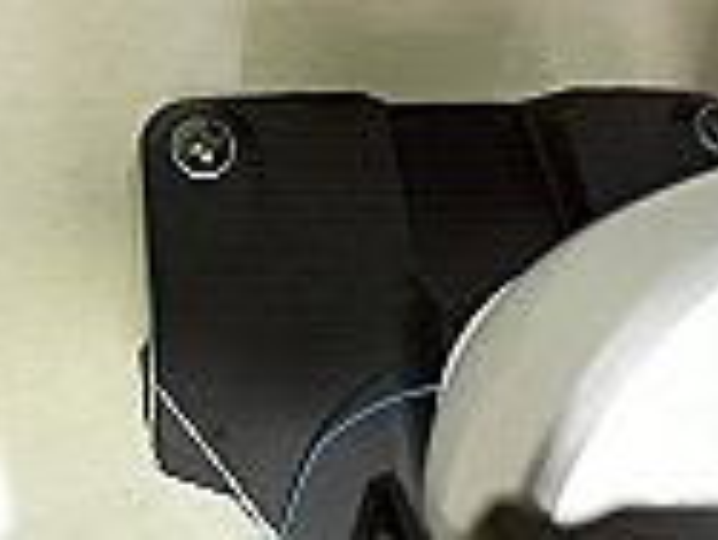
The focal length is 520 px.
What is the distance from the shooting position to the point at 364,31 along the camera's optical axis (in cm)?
82.1

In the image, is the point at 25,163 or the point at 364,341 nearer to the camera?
the point at 364,341

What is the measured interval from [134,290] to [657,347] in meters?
0.630

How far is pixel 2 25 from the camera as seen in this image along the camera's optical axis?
0.692 m

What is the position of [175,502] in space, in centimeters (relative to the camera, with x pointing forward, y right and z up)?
(66.5, -23.9, -30.3)

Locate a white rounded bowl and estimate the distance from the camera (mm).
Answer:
[657, 347], 203 mm

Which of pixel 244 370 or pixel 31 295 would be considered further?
pixel 31 295

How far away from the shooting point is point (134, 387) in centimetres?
66.9

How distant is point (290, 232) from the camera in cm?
44.3

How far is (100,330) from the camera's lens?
66.9 centimetres

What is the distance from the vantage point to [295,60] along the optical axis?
0.786 m

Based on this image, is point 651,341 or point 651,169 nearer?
point 651,341

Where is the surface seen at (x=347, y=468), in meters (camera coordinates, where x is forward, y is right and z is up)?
(0.399, -0.009, -0.152)

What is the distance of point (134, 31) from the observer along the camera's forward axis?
730 mm

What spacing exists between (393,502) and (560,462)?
0.096 m

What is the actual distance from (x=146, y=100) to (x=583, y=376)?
0.702 m

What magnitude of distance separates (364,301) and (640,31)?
2.803 ft

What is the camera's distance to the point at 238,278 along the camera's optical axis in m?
0.425
